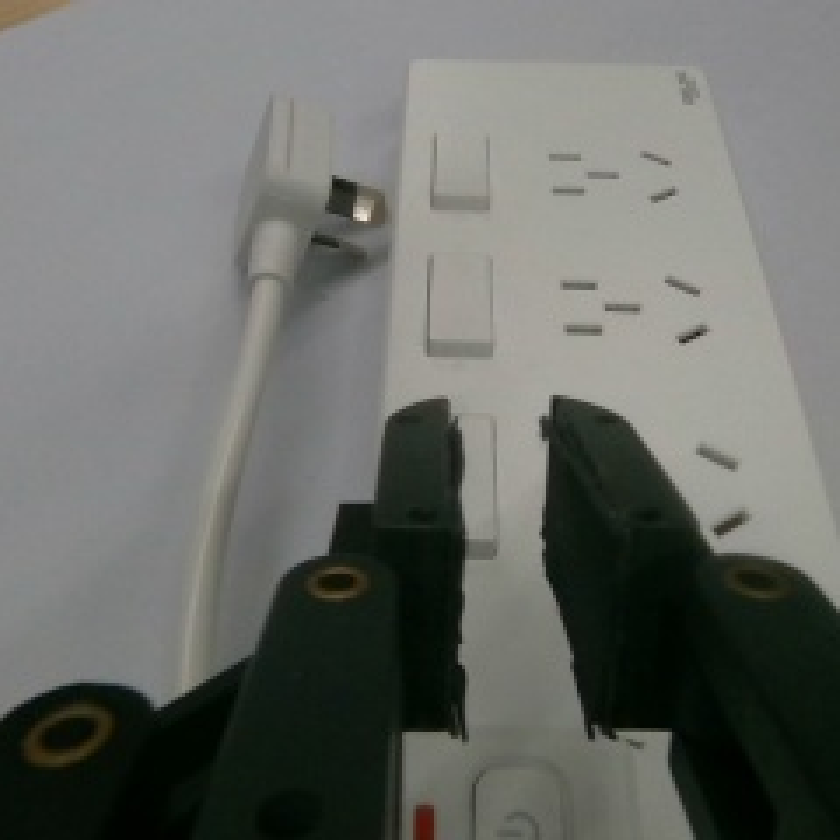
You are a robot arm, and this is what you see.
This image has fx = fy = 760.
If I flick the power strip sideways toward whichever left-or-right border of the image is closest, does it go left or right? Right.
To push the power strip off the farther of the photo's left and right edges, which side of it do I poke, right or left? Right.
